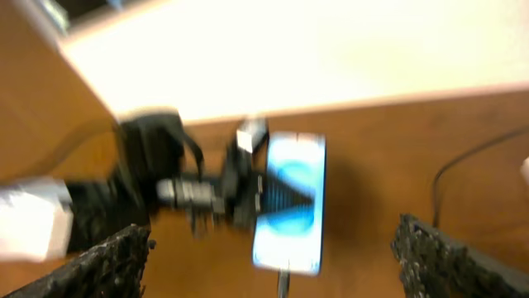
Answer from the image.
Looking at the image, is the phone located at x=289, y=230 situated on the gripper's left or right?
right
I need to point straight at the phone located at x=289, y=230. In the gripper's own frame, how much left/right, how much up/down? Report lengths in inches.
right by 1.2 and down by 5.2
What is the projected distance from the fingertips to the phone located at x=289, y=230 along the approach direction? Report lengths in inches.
6.2
